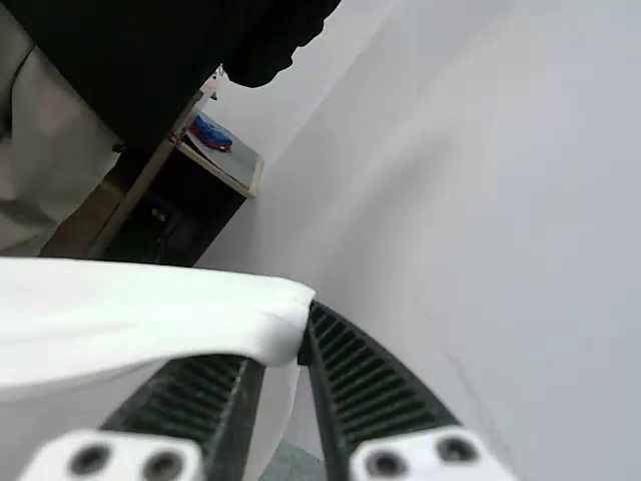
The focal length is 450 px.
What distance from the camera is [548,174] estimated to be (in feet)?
1.676

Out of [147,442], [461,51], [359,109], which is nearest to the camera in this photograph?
[147,442]

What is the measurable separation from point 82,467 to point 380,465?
0.048 meters

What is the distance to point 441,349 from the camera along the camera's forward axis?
20.27 inches

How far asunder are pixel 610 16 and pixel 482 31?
0.248 m

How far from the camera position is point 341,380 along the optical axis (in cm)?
9.6

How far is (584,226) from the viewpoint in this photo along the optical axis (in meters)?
0.443

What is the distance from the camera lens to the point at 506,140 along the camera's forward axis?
1.950 ft

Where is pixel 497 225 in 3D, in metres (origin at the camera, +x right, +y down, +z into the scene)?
(0.215, -0.009, 0.536)

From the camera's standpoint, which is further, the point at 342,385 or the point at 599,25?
the point at 599,25

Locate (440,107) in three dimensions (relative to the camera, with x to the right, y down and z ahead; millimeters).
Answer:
(211, -212, 765)

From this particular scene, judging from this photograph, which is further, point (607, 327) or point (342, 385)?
point (607, 327)

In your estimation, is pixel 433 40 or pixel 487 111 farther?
pixel 433 40

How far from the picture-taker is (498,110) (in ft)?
2.093

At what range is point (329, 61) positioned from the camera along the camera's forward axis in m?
1.334

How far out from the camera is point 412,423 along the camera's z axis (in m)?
0.084

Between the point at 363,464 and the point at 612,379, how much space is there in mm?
373

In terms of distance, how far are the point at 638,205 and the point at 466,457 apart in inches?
16.95

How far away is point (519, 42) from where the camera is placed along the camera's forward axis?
677 millimetres

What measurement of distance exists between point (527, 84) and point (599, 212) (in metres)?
0.254

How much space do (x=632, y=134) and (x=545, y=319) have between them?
0.666ft

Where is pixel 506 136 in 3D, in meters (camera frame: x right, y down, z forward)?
(0.251, -0.128, 0.599)

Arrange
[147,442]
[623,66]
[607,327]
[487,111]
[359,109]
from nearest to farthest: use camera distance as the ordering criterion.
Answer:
[147,442] < [607,327] < [623,66] < [487,111] < [359,109]
